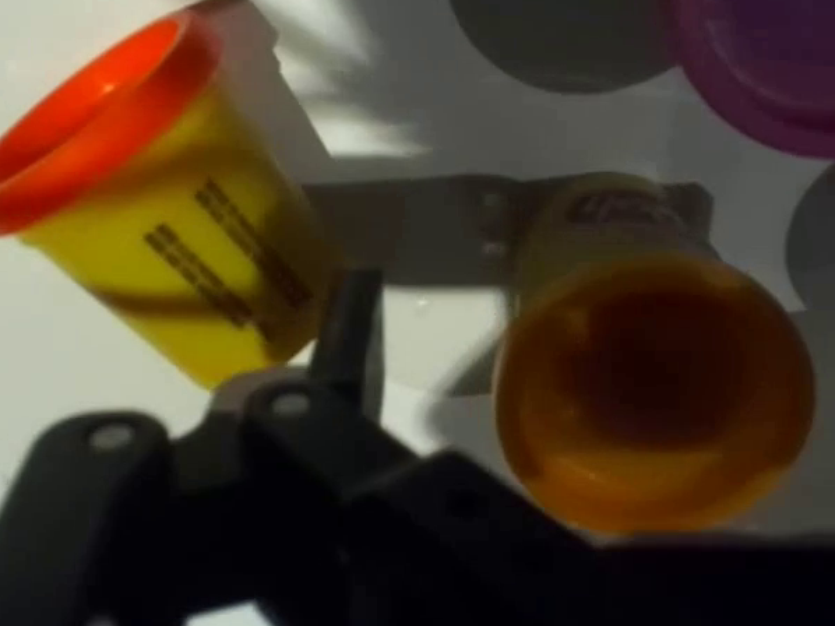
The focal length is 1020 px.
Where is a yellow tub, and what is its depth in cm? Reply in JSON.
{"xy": [162, 217], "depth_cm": 16.7}
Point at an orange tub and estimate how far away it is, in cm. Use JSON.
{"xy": [649, 377], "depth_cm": 16.8}
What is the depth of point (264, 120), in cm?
20.4
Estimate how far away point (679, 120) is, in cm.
20.5
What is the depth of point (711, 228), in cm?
21.4
